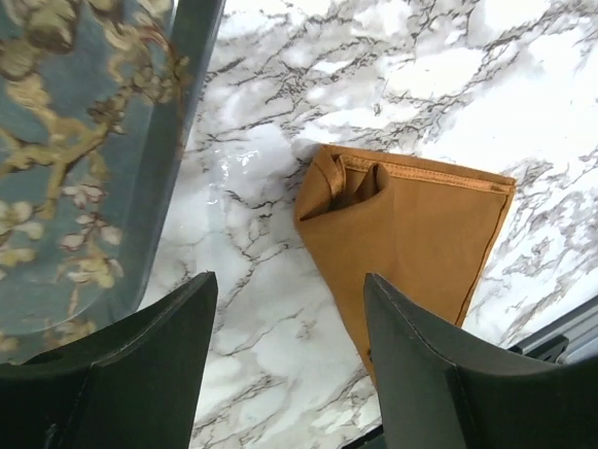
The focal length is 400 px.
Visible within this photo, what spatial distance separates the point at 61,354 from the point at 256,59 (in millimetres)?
142

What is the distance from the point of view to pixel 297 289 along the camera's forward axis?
0.789ft

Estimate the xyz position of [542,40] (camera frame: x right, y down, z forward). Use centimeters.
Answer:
(16.5, -12.4, 26.9)

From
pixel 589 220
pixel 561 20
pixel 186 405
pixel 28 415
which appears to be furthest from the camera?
pixel 589 220

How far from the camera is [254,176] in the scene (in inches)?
7.80

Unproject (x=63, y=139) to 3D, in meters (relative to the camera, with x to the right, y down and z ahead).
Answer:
(-0.086, -0.031, 0.148)

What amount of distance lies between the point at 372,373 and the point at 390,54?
22.3cm

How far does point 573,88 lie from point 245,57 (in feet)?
0.900

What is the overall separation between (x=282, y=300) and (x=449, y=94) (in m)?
0.160

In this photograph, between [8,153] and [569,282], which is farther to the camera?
[569,282]

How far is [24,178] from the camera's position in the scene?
14.6 cm

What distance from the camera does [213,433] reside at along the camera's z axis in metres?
0.250

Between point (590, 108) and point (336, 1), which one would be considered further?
point (590, 108)

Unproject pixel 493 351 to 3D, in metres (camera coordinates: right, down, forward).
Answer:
(0.038, 0.025, 0.077)

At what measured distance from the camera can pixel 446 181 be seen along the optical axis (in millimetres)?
270

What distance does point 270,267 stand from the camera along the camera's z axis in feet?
0.734

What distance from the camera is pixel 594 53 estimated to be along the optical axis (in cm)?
30.5

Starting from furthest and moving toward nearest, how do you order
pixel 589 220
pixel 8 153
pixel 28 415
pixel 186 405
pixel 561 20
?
pixel 589 220, pixel 561 20, pixel 8 153, pixel 186 405, pixel 28 415

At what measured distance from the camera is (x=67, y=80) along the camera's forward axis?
14.2 centimetres

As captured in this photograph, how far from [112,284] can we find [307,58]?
13.5cm

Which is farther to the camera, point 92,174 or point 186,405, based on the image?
point 92,174

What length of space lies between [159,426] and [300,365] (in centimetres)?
18.3

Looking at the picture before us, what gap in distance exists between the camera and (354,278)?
216 millimetres
